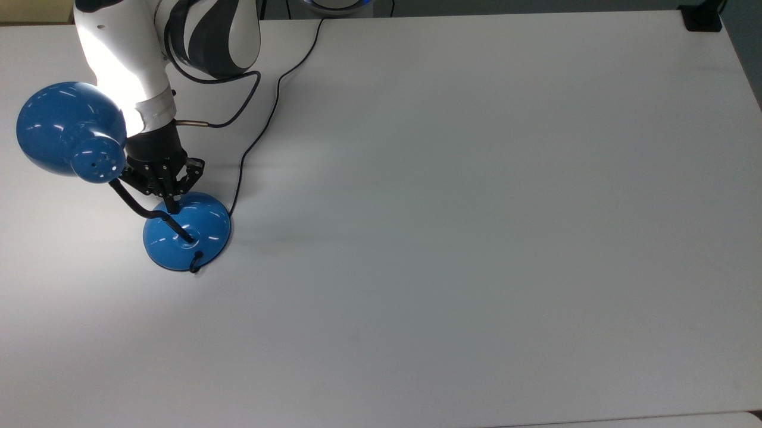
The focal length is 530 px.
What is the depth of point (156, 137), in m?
0.721
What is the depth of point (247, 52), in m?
0.677
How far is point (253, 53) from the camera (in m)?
0.690
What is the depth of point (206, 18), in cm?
64.6
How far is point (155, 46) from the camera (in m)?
0.651
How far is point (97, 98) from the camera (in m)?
0.690
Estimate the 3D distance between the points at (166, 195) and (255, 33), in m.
0.306
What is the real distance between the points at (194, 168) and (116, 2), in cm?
26.5
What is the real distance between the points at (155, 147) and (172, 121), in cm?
4.6
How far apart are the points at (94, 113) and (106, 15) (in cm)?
13.9
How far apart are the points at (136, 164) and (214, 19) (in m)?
0.263
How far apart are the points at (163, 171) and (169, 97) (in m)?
0.125
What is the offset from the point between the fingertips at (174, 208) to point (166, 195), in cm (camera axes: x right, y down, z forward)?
0.1, -2.0, -3.1
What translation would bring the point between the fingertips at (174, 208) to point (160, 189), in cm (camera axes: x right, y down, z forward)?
-0.3, -2.9, -4.7
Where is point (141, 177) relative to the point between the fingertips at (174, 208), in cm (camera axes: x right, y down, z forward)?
-3.0, -4.8, -5.1
